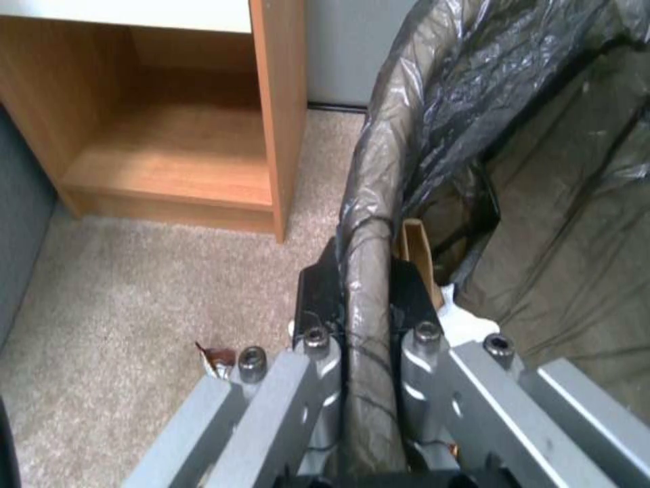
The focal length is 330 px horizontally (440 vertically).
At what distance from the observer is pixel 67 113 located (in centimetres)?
59.2

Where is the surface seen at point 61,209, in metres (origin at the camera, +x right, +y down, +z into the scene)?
(-0.517, -0.048, 0.646)

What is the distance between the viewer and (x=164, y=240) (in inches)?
24.54

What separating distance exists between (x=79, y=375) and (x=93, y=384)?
0.025 metres

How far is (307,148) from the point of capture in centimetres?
74.4

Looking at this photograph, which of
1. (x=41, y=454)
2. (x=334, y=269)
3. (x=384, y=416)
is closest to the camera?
(x=384, y=416)

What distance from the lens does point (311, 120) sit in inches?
30.81

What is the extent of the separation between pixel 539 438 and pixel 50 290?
71.1 centimetres

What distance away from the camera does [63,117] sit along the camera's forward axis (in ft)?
1.921

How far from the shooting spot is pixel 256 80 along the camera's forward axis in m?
0.758

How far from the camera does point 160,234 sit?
0.628m

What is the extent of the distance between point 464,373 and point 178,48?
0.845 m

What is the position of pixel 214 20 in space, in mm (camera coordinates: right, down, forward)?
(-114, -169, 340)

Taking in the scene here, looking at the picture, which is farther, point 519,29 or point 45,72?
point 45,72

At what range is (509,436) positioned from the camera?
68 millimetres

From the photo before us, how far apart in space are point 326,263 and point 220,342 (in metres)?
0.445

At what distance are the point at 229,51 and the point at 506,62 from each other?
714 millimetres

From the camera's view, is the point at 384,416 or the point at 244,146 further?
the point at 244,146

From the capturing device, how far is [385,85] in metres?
0.129

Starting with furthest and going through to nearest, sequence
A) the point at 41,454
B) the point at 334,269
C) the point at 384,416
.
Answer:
the point at 41,454, the point at 334,269, the point at 384,416

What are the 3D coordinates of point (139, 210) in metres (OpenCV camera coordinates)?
(-0.352, -0.045, 0.628)

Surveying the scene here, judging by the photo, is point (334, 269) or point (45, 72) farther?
point (45, 72)

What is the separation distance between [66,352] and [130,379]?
0.111 meters
